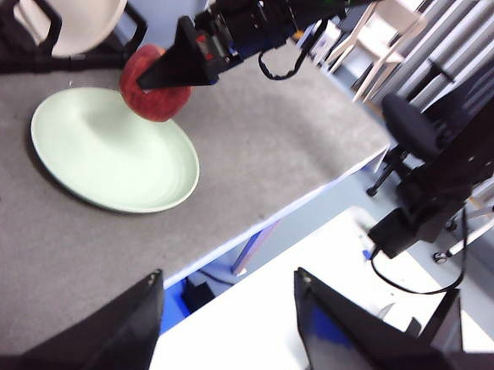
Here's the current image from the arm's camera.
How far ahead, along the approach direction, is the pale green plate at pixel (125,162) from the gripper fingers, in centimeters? Approx. 35.5 cm.
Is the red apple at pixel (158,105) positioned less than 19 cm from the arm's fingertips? No.
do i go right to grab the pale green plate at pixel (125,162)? No.
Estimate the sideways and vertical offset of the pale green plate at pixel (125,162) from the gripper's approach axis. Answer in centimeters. Left: 12.8 cm, down: 4.7 cm.
